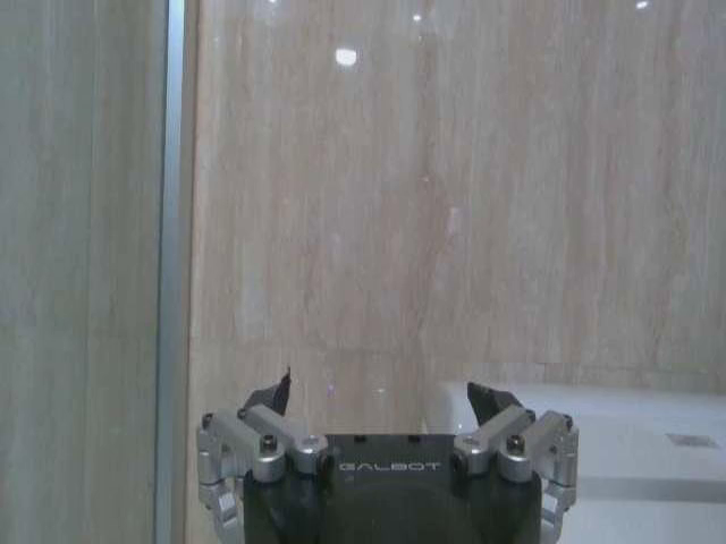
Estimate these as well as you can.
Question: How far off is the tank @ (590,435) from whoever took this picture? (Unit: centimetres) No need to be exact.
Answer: Estimated at 33 centimetres.

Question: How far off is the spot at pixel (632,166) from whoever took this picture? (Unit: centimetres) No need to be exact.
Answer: I'd estimate 59 centimetres.

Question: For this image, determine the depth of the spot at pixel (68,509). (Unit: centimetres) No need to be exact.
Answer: Approximately 52 centimetres.

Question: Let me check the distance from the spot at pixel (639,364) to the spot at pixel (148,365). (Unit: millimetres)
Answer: It's about 751 millimetres.

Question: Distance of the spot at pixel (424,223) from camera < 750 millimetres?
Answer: Yes.

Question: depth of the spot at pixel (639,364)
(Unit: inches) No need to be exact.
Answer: It's 23 inches away.

